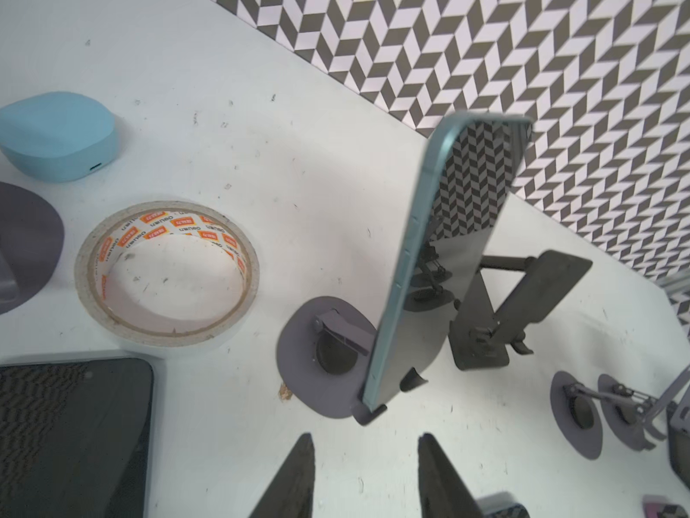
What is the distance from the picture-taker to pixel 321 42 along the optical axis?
1.346 feet

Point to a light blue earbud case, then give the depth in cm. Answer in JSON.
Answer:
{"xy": [51, 134], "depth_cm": 19.4}

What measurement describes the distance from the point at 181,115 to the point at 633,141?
60.9 cm

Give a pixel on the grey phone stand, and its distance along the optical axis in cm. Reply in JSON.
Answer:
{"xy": [308, 354], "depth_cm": 21.2}

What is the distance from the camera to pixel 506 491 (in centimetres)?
22.1

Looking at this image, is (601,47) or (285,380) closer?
(285,380)

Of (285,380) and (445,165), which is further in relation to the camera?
(285,380)

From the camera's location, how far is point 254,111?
32.1 centimetres

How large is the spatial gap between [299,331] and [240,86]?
26.0 centimetres

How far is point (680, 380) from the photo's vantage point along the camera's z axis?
8.79 inches

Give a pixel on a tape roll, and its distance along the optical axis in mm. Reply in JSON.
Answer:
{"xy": [172, 227], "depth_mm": 211}

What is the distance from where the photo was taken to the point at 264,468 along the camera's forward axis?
16.7 cm

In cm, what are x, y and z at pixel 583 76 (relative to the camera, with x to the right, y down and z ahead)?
(31.9, -22.9, 39.1)

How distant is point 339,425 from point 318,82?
1.260ft

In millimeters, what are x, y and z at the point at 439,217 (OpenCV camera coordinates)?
(35, -14, 105)

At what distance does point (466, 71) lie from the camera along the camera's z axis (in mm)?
408

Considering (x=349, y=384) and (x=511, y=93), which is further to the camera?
(x=511, y=93)

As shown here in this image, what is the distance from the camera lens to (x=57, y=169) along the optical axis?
0.631 ft

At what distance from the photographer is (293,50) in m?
0.423
